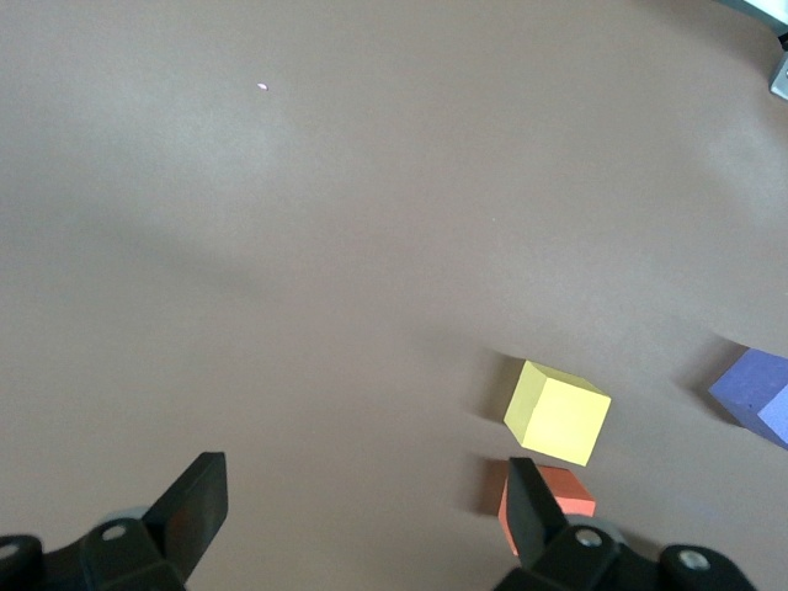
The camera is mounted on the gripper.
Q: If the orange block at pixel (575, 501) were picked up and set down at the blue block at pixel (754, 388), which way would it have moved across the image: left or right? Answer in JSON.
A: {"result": "right"}
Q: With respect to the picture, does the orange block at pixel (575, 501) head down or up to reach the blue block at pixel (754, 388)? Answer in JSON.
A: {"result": "up"}
